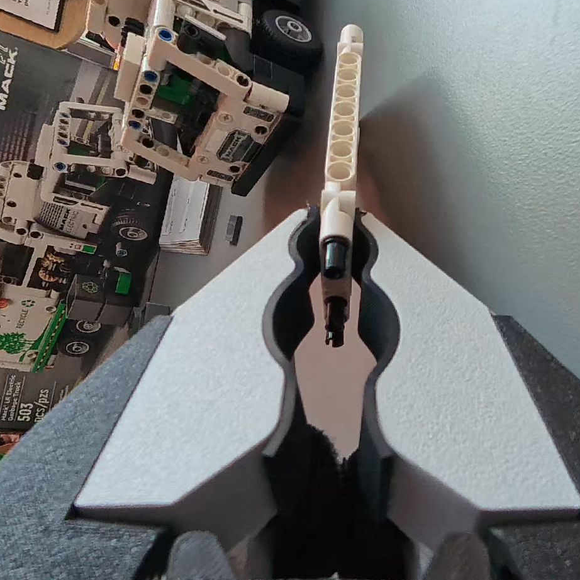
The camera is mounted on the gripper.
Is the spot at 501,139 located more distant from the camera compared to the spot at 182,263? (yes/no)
no
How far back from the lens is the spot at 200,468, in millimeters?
71 millimeters
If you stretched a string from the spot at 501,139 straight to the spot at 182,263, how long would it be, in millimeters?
339 millimeters
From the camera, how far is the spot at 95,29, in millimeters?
253 millimeters
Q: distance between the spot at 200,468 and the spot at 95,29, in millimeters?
251 millimeters
